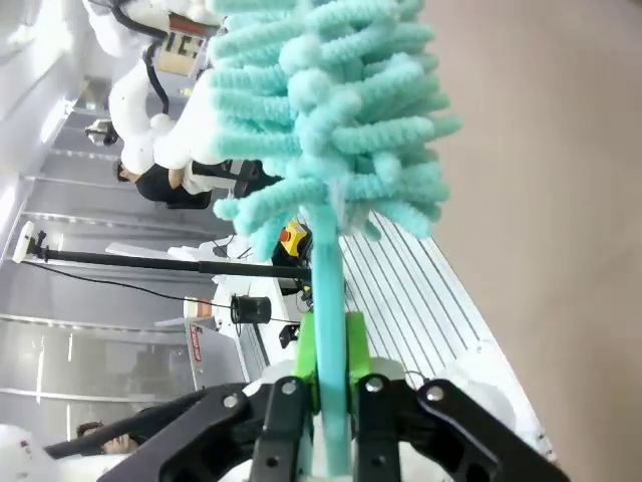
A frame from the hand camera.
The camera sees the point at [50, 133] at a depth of 361.6 centimetres.
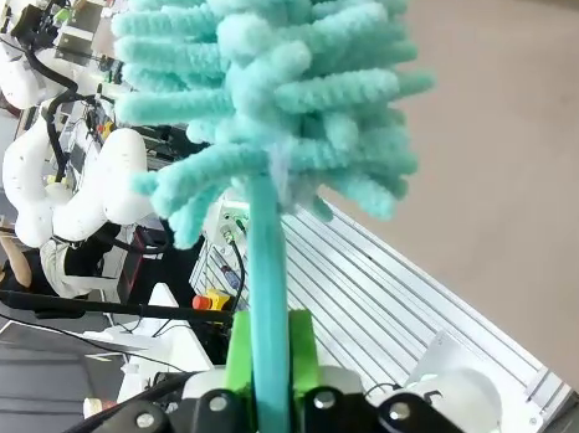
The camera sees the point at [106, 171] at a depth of 98.8 centimetres.
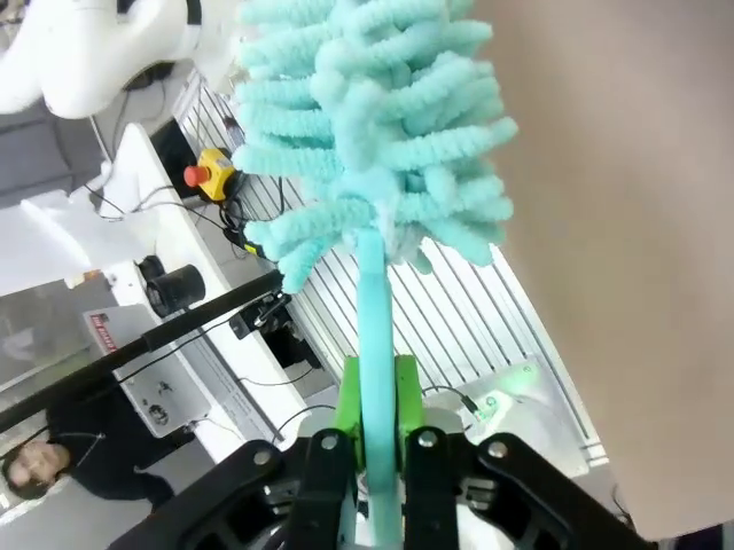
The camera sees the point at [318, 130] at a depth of 10.1 centimetres.
